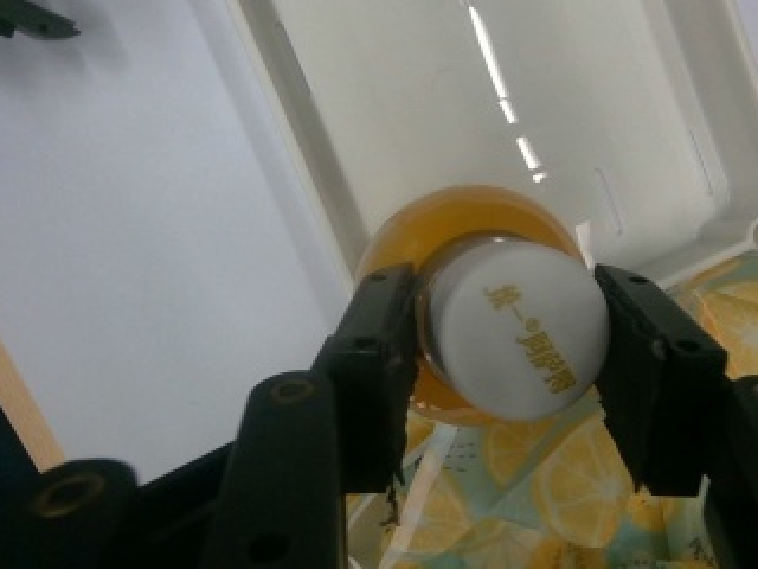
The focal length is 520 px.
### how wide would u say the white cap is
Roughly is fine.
about 31 mm

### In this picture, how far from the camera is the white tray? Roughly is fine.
about 261 mm

